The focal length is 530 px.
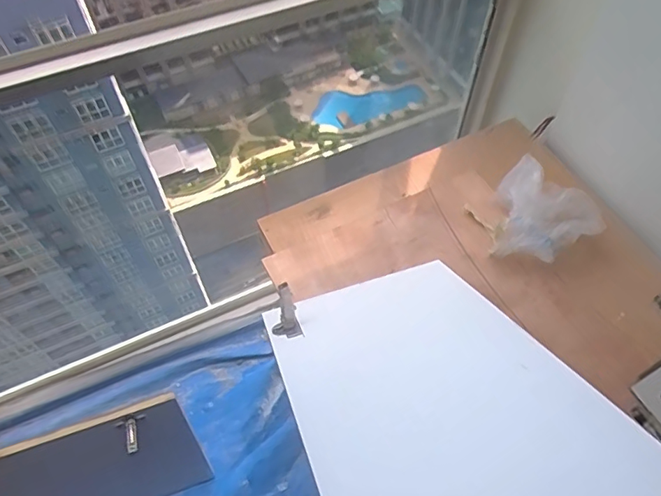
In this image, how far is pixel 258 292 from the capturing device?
60.73 inches

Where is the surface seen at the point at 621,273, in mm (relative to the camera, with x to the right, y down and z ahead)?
(487, 43, 881)

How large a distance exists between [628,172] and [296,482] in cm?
103.6

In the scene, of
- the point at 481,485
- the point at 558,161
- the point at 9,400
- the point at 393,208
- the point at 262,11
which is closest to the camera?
the point at 481,485

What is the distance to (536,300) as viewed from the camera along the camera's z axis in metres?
0.883

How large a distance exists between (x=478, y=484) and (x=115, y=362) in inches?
44.49

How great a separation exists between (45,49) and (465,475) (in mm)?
840

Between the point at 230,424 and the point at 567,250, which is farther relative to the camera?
the point at 230,424

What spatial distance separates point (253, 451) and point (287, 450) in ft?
0.284

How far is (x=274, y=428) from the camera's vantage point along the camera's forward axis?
1397 mm

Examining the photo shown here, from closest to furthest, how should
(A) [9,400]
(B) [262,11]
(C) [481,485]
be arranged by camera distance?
(C) [481,485] < (B) [262,11] < (A) [9,400]

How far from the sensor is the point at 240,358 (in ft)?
4.934

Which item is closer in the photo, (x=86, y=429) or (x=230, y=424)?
(x=86, y=429)

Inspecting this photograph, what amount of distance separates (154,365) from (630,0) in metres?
1.401

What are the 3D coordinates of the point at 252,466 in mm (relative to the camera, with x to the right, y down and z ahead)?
(-199, 557, 1344)

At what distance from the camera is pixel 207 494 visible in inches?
51.44

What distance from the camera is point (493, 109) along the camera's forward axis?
1.233 m

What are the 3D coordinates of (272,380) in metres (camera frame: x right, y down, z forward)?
(-0.161, 0.369, 1.468)

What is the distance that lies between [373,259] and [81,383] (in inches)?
38.66

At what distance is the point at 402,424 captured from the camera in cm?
73.3

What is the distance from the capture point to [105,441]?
42.49 inches

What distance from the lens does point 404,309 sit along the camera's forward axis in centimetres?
83.5
